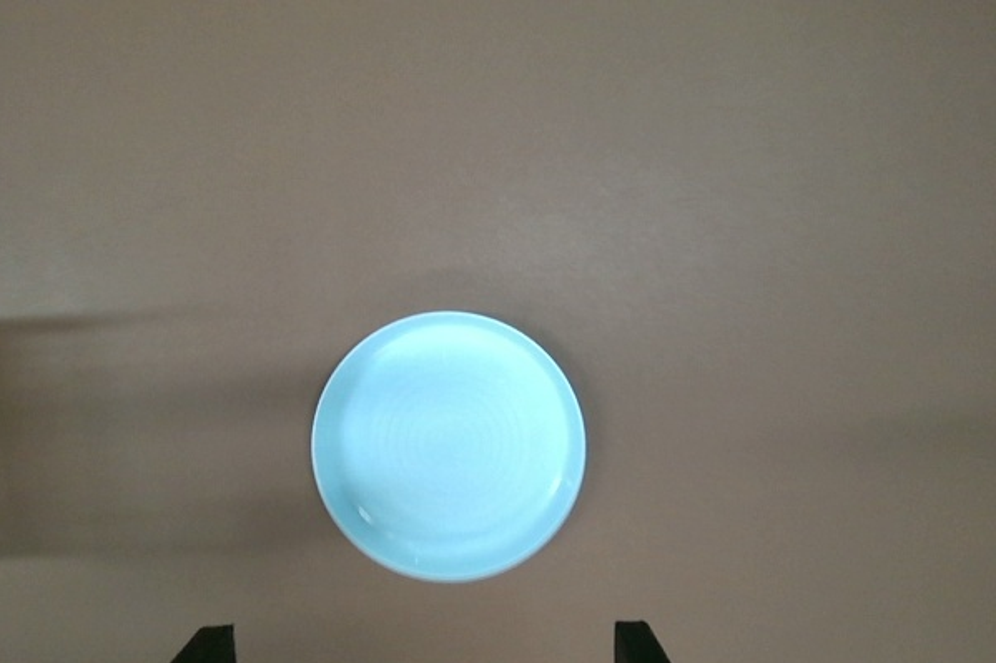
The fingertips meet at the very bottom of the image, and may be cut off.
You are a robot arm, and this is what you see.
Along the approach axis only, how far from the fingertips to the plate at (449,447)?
28.4 cm

